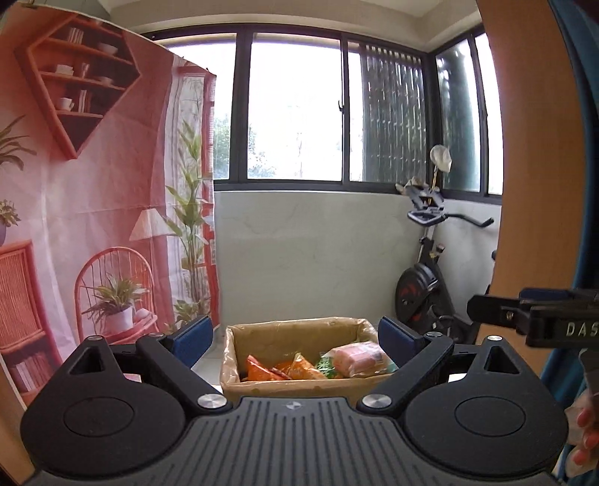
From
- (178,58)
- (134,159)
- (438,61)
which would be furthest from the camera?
(438,61)

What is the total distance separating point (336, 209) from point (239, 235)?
651mm

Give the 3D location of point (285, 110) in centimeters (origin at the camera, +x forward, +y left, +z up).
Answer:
(178.4, 6.4, 99.1)

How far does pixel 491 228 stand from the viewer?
1.26 metres

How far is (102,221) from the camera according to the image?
0.83 metres

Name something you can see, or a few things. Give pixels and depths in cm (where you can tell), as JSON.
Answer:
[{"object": "clear-wrapped pinkish pack", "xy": [359, 357]}, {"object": "open cardboard box", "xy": [232, 351], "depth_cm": 47.9}, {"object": "printed pink backdrop", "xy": [93, 205], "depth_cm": 78.0}, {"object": "exercise bike", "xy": [423, 276], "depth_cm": 156.1}, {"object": "wooden panel", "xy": [535, 168]}]

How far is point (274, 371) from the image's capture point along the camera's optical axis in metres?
0.49

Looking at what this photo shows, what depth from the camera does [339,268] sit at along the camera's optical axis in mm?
1901

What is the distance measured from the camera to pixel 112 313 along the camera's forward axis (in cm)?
88.4

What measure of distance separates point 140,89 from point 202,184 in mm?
624

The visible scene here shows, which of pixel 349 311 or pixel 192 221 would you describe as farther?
pixel 349 311

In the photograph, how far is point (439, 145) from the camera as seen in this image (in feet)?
5.86

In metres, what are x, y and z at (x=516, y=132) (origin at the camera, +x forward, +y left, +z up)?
(0.540, -0.617, 0.334)

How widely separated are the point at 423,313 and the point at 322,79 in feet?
5.75

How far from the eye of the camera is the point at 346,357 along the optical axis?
0.43 metres

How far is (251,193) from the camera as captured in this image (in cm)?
171.9

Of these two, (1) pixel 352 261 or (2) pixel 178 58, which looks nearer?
(2) pixel 178 58

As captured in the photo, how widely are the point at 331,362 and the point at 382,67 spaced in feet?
7.31
